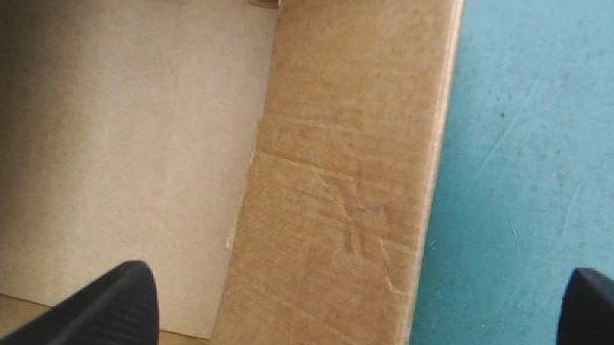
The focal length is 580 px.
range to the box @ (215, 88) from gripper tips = 20.6 cm
